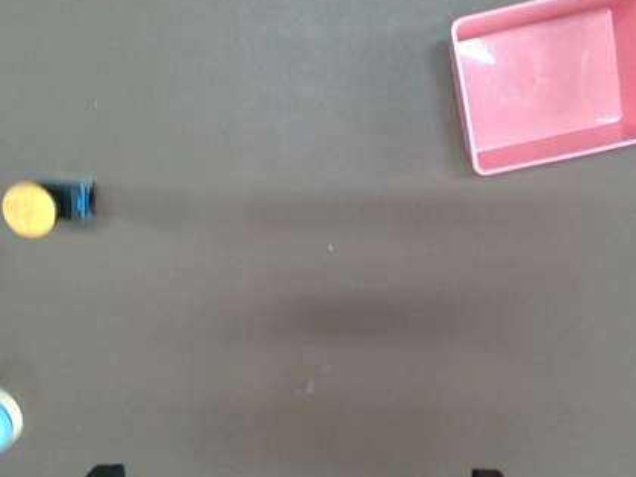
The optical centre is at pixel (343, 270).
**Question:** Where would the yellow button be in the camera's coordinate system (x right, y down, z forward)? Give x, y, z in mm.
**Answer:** [-234, -50, 433]

